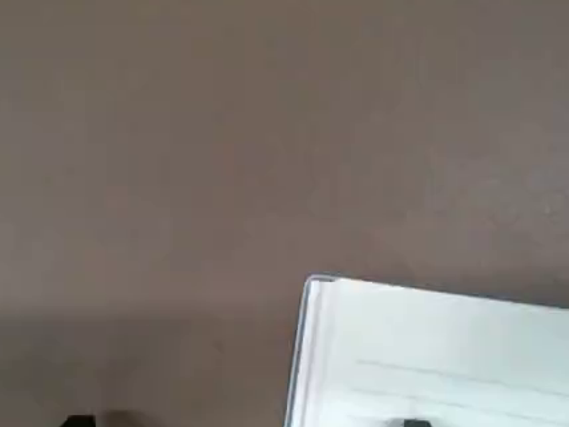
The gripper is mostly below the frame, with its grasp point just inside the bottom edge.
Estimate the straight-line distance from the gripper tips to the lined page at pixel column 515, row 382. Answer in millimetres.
77 millimetres
